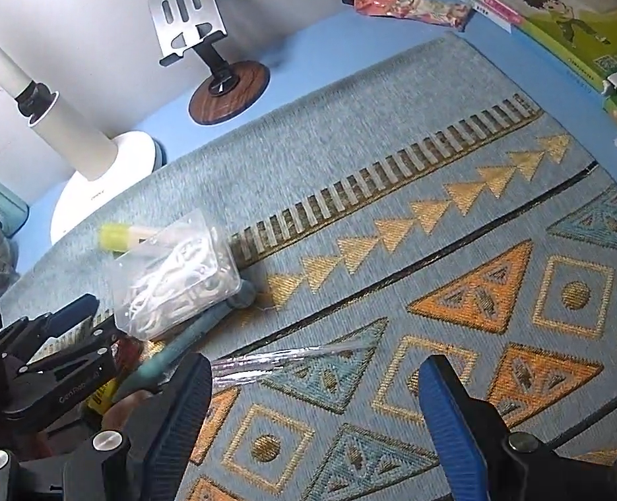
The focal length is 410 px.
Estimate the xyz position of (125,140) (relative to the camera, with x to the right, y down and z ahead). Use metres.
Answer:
(-0.203, -0.122, 0.408)

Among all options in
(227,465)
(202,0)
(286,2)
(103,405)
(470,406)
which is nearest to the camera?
(470,406)

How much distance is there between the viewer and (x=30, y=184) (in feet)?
1.476

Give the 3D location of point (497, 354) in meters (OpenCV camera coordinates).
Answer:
(0.102, 0.056, 0.198)

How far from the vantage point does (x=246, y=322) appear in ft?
0.864

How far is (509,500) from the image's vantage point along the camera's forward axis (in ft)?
0.198

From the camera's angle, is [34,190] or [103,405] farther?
[34,190]

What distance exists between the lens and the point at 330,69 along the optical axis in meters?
0.363

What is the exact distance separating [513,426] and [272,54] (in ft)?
1.354

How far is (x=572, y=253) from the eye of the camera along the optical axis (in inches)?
8.05

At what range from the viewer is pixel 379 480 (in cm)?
18.9

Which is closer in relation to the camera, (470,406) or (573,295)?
(470,406)

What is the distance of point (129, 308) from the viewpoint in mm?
257

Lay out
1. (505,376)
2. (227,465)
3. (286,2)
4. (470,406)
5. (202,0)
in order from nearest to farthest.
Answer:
(470,406), (505,376), (227,465), (202,0), (286,2)

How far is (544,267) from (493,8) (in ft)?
0.824

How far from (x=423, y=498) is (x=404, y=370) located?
0.073 metres

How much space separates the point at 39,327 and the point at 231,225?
18.0 centimetres

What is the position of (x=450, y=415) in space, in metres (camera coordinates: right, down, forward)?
(0.034, 0.040, 0.089)

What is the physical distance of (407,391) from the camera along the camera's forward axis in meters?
0.207

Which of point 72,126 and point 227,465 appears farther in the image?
point 72,126

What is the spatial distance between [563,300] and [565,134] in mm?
126

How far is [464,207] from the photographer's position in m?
0.245

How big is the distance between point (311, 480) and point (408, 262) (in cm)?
14.1
